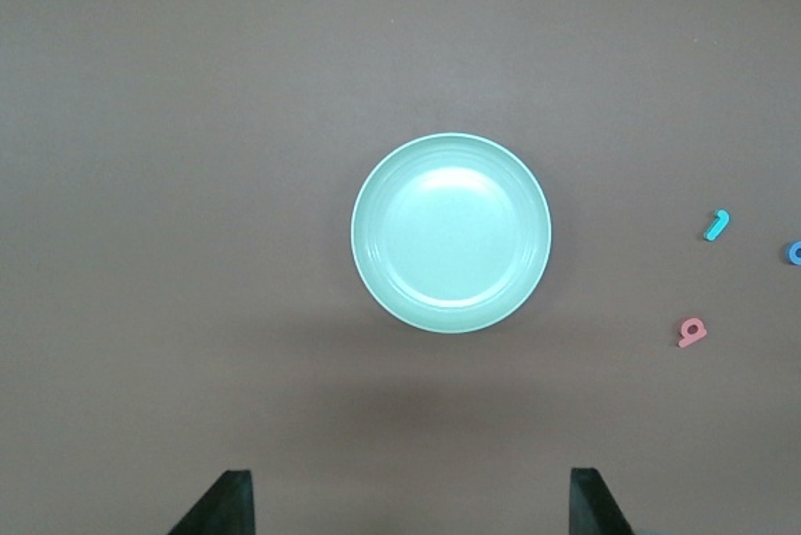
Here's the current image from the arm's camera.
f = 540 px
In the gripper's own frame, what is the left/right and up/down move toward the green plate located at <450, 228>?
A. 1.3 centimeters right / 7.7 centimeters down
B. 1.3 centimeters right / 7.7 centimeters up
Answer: B
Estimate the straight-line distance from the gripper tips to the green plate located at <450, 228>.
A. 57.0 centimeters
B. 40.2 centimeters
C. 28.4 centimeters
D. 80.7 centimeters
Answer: B
